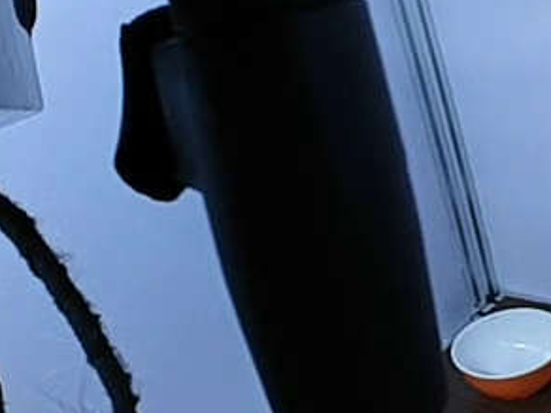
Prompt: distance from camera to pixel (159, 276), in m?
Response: 0.599 metres

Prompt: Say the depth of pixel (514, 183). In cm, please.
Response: 72.2 centimetres

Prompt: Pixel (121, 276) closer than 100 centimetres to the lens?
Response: yes

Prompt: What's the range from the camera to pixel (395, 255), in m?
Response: 0.064 metres

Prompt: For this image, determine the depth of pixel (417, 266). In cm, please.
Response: 6.6 centimetres

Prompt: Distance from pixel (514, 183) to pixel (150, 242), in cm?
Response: 42.5 centimetres

